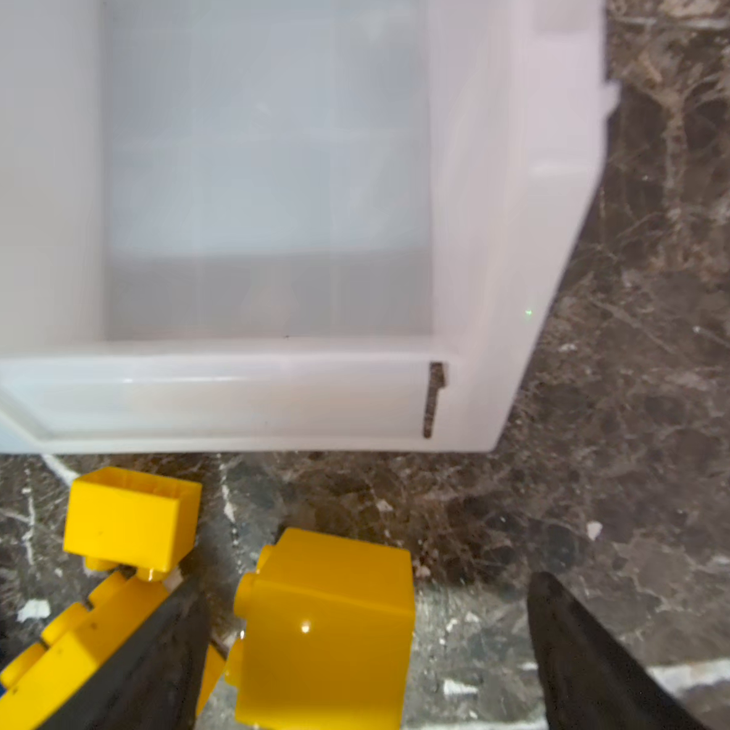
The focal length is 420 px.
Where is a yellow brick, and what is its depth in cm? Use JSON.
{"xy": [328, 630], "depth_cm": 9.4}
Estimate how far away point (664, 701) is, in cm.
6.1
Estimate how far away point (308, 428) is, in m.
0.093
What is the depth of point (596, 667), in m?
0.067
